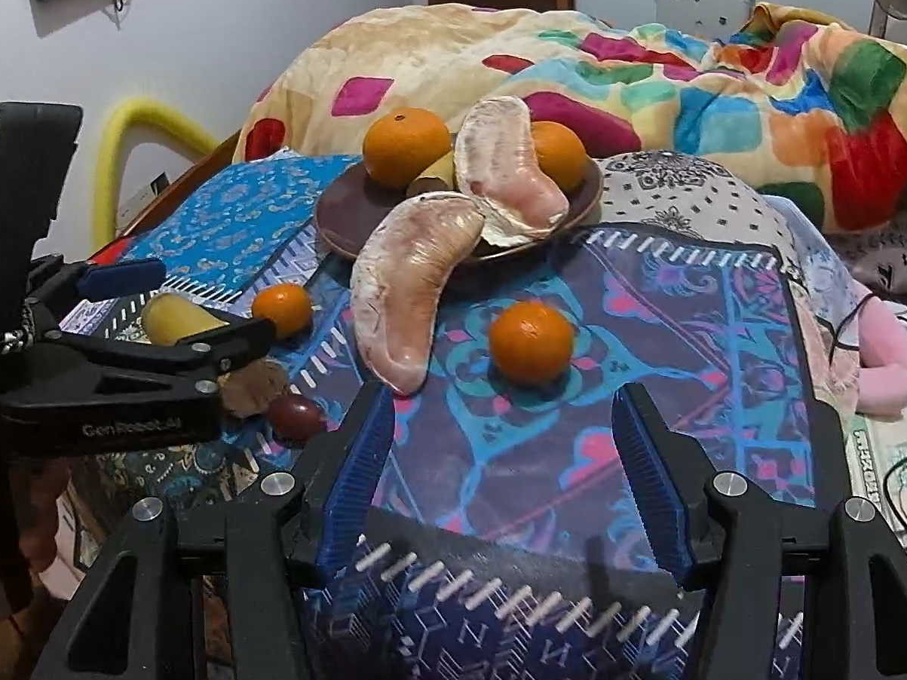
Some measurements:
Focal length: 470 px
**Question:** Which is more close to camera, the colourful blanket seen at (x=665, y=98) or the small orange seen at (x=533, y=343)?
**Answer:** The small orange, it seems.

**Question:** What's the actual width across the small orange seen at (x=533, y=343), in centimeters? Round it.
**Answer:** 4 centimeters

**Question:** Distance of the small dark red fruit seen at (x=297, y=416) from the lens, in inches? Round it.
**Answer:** The camera is 7 inches from the small dark red fruit seen at (x=297, y=416).

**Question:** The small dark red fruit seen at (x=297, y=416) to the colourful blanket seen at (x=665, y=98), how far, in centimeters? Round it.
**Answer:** Around 55 centimeters, point to point.

